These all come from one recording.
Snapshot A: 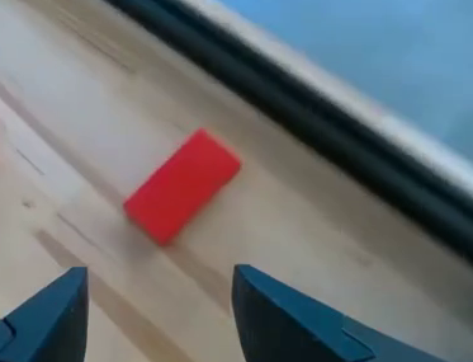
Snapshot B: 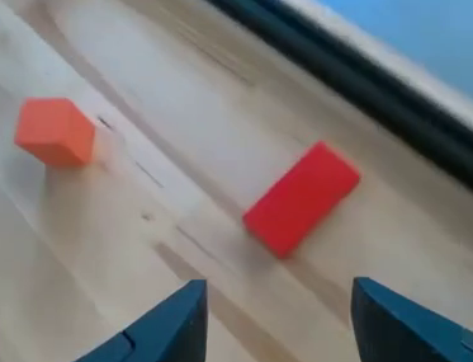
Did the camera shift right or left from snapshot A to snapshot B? left
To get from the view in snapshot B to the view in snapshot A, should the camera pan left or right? right
